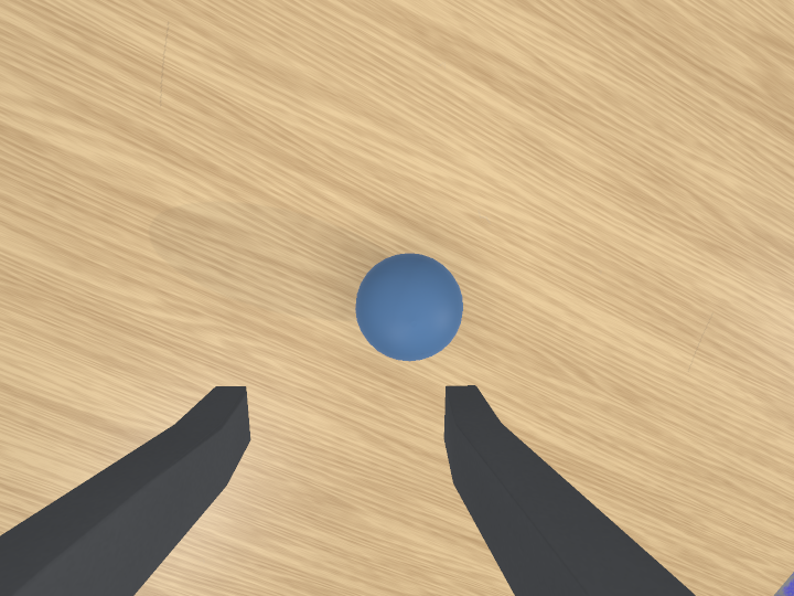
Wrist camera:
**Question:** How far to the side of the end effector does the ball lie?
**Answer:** 1.9 cm to the right

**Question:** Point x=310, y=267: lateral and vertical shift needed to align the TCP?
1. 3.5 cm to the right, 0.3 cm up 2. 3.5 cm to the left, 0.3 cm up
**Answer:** 2

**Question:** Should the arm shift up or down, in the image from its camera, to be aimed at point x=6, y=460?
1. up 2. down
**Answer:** 2

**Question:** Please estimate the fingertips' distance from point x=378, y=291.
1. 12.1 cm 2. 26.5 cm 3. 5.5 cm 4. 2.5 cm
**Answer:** 1

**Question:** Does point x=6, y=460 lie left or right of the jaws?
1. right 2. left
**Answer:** 2

